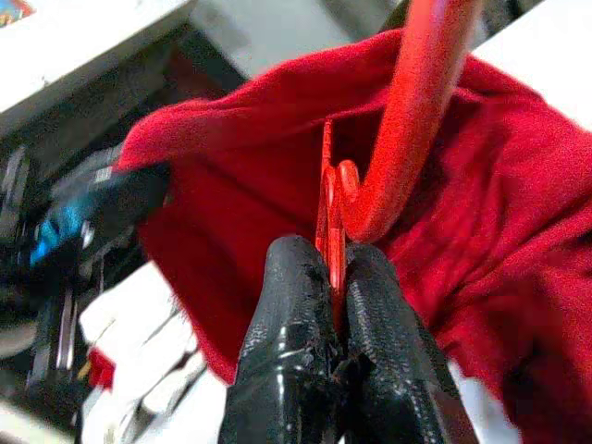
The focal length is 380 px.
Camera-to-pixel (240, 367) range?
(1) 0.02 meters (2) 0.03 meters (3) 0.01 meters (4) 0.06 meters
4
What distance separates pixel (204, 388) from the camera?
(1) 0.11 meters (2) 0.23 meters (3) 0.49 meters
3
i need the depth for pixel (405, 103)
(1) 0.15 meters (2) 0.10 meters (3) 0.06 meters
3
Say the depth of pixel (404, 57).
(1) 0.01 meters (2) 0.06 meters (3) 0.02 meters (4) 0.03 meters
2
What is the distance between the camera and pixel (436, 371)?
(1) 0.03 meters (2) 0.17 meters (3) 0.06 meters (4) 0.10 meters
3
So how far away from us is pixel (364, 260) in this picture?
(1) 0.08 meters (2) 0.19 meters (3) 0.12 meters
1
